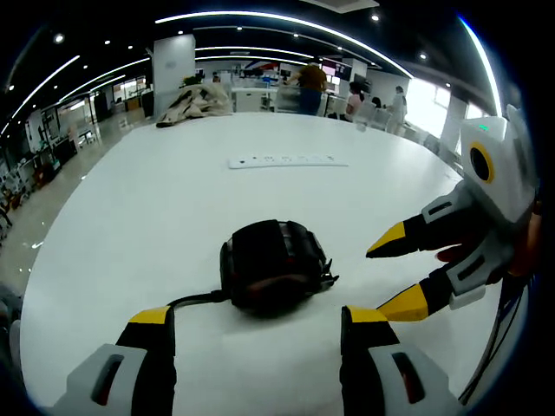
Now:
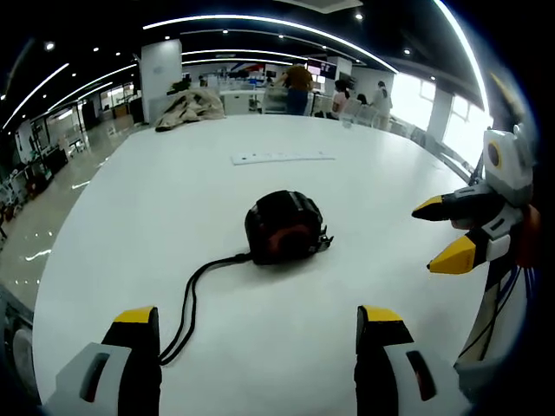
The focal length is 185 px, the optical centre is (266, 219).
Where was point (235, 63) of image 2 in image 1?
[250, 61]
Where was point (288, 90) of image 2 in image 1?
[301, 90]
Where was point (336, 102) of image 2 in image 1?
[351, 104]
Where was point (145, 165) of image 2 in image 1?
[136, 166]
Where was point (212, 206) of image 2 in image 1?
[196, 222]
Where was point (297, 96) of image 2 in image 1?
[310, 96]
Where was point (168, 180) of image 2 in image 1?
[155, 185]
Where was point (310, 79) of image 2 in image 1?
[324, 79]
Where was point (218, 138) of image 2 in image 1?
[218, 137]
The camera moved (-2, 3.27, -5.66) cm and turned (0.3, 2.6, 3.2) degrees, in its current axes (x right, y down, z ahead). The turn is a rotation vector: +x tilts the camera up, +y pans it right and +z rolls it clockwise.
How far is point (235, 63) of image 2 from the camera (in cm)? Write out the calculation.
Same point in image 1: (250, 61)
Lens distortion: too large to triangulate
Estimated depth: about 414.9 cm
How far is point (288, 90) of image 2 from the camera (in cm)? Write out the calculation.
Same point in image 1: (301, 90)
Lens distortion: too large to triangulate
Estimated depth: about 231.7 cm
